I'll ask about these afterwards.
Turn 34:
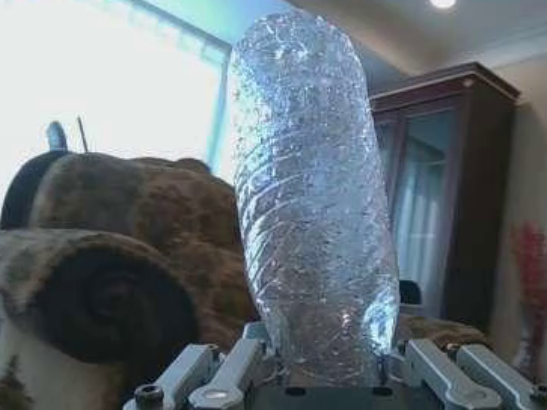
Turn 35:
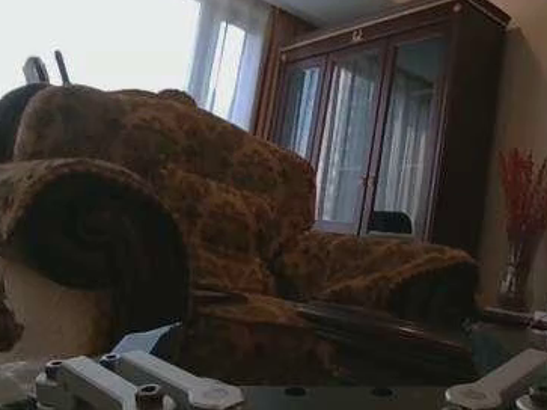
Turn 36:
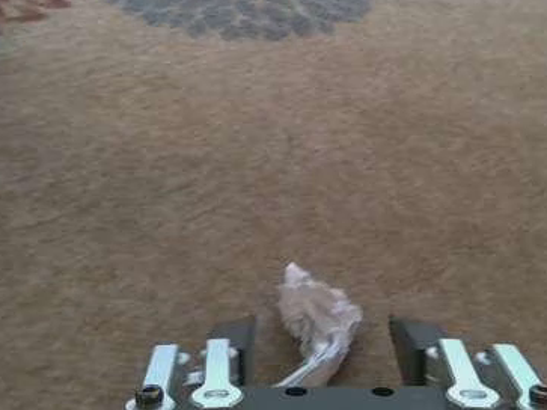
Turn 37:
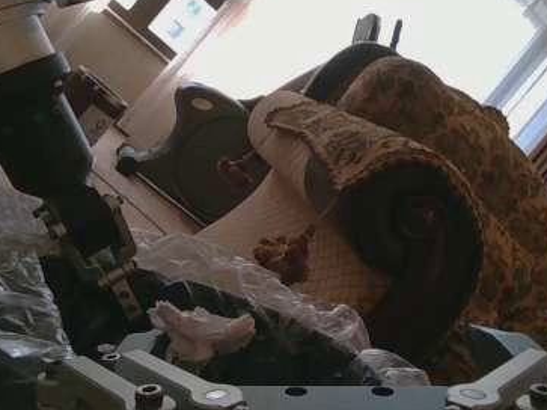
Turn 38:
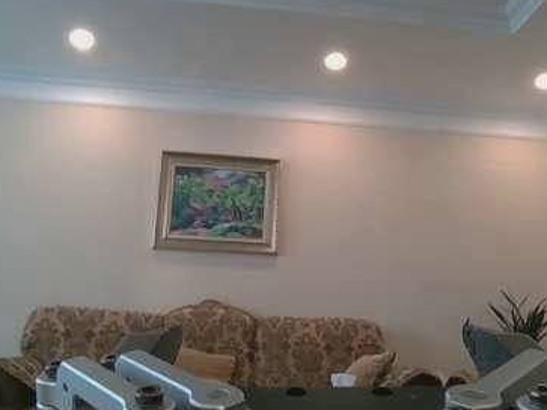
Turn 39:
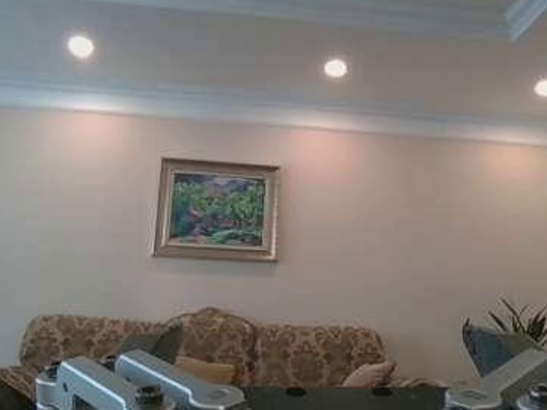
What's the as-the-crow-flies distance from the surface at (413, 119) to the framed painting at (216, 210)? 1.55 meters.
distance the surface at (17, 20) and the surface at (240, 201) 1.66 meters.
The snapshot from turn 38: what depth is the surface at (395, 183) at 4.03 meters.
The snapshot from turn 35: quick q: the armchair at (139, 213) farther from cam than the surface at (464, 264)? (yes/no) No.
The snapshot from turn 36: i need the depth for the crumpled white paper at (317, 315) 0.23 meters.
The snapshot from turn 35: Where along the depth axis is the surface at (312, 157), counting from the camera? 3.55 meters.
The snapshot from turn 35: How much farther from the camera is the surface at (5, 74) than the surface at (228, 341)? 2.12 meters.
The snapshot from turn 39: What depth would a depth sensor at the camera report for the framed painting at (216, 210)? 3.84 meters.
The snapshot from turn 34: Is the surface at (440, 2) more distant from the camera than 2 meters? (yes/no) Yes.
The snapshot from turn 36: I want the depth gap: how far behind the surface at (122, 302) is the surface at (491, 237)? 0.05 meters.
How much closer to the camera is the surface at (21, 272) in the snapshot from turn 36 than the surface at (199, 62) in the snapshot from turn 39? 3.41 meters.
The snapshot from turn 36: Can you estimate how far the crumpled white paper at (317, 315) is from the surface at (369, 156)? 0.13 meters.
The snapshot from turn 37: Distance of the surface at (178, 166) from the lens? 2.55 meters.
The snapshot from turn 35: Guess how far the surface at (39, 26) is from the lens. 3.31 meters.
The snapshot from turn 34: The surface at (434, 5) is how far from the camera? 3.32 meters.
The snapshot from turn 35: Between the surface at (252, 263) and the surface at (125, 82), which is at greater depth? The surface at (125, 82).
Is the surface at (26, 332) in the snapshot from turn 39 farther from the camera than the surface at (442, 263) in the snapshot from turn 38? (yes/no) No.
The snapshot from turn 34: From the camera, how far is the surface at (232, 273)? 1.68 meters.
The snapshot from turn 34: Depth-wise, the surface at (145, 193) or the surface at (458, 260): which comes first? The surface at (145, 193).
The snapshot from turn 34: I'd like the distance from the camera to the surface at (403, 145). 3.28 meters.
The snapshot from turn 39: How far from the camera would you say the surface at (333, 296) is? 3.77 meters.
